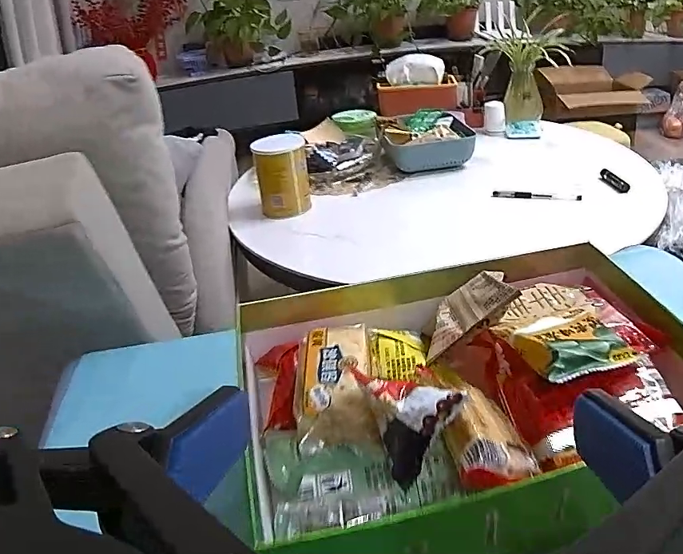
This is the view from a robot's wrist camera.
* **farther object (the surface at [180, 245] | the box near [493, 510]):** The surface at [180, 245].
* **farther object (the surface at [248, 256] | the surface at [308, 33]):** The surface at [308, 33].
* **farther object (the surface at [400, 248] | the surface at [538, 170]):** The surface at [538, 170].
